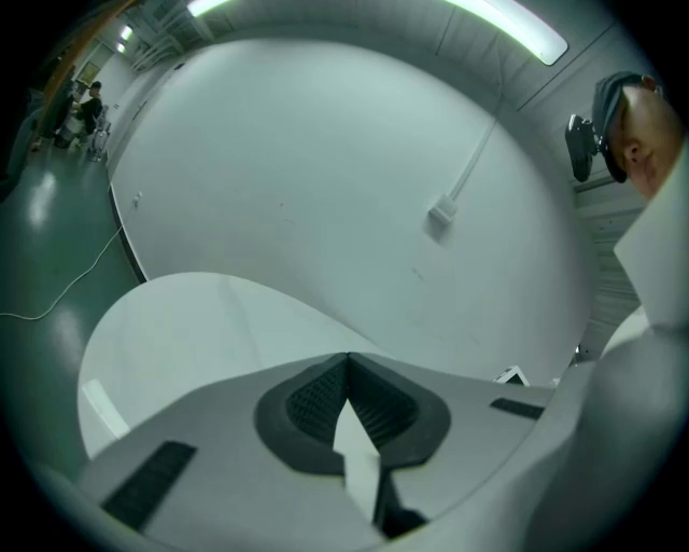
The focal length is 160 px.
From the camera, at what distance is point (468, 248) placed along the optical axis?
0.57 metres

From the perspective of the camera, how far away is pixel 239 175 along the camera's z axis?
58.8 centimetres

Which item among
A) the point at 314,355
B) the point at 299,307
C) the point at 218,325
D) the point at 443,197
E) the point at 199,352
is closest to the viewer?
the point at 199,352

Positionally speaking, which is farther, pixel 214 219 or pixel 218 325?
pixel 214 219

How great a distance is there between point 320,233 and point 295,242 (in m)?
0.10

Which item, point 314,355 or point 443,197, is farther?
point 443,197

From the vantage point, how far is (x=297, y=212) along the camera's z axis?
0.59 meters

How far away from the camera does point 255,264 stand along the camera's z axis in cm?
60.7

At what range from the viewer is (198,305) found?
0.20 meters

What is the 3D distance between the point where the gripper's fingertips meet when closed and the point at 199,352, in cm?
19.5

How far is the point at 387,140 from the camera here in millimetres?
556

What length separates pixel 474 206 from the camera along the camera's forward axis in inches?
21.91

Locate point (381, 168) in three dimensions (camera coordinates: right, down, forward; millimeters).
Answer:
(147, -417, 565)

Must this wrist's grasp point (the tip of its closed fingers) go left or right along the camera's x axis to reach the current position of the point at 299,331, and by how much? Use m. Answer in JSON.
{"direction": "left", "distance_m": 0.110}

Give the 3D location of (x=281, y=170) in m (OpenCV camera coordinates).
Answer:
(-0.258, -0.429, 0.581)

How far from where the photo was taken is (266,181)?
1.922 ft

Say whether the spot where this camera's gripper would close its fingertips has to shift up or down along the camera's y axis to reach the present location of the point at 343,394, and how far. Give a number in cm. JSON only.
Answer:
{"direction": "down", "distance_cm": 2.9}

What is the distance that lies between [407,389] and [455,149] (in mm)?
922

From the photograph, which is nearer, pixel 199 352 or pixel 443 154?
pixel 199 352

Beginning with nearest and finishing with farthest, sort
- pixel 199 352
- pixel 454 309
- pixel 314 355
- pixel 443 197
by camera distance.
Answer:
pixel 199 352 < pixel 314 355 < pixel 443 197 < pixel 454 309

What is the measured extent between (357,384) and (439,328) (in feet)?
2.12

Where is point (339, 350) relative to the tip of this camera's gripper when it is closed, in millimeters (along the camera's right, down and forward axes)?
(-19, 143, 286)

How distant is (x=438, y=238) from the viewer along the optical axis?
0.57 meters

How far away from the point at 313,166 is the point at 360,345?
2.266 ft

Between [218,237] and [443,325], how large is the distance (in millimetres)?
1033

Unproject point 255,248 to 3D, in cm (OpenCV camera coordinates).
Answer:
(-35.5, -10.6, 60.3)

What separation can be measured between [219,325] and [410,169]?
76.4 cm
